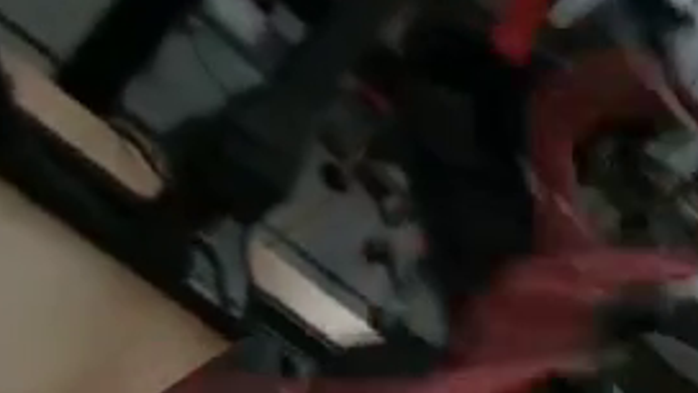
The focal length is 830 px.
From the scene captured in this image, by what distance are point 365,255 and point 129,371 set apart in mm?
2743

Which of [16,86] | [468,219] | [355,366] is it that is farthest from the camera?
[16,86]

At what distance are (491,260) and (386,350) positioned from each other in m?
0.06

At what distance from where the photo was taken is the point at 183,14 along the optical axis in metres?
0.99

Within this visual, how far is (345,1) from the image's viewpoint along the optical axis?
611 millimetres

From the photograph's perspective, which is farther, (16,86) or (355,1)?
(16,86)

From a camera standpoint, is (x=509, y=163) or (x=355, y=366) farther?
(x=509, y=163)

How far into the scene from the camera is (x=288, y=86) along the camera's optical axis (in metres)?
0.61

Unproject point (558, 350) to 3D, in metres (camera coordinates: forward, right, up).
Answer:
(0.334, 0.085, -0.063)

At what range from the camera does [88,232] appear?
638mm

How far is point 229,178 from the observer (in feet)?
2.02

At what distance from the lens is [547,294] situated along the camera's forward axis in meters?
0.33

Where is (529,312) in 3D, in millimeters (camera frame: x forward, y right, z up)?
(333, 73, -47)

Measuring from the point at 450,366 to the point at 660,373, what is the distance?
23.4cm

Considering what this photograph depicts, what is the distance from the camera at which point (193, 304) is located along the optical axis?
66.6 centimetres

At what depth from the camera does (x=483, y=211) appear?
35.9 cm

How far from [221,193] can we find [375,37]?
16.4 centimetres

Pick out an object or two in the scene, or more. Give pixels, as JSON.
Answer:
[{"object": "wire", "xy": [419, 378]}]
